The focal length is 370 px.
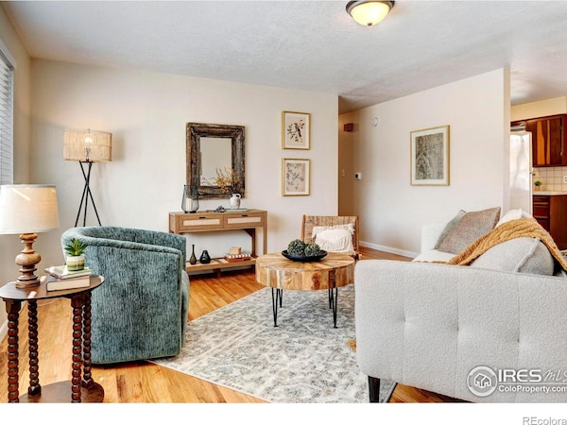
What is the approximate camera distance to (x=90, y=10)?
2.68 meters

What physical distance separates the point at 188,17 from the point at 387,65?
2210 mm

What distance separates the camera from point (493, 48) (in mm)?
3496

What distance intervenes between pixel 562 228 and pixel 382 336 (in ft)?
18.8

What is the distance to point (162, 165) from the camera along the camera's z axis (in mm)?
4235

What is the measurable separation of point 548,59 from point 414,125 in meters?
1.73

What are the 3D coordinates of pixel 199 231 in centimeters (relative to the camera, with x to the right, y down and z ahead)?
(-96, 22, 419)

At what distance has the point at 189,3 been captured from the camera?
8.44 ft

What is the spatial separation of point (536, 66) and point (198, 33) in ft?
12.1

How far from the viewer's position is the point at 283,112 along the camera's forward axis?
4.87 m

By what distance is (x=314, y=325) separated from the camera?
276 centimetres

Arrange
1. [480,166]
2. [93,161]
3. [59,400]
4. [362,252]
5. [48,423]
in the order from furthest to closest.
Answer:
[362,252]
[480,166]
[93,161]
[59,400]
[48,423]

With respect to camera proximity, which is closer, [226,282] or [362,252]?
[226,282]

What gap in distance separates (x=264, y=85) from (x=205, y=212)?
6.07 feet

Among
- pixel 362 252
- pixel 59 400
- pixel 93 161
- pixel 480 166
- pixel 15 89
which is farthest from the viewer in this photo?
pixel 362 252

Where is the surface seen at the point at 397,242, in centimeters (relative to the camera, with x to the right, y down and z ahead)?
(178, 47, 575)

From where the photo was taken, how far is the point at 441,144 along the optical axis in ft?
16.0

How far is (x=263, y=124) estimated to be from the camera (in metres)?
4.77

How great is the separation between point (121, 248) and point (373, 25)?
2543 mm

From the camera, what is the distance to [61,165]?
3.78m

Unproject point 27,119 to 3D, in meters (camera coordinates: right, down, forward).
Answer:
(-2.48, -0.90, 3.54)

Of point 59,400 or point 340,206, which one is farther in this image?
point 340,206

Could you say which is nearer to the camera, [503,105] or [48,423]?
[48,423]
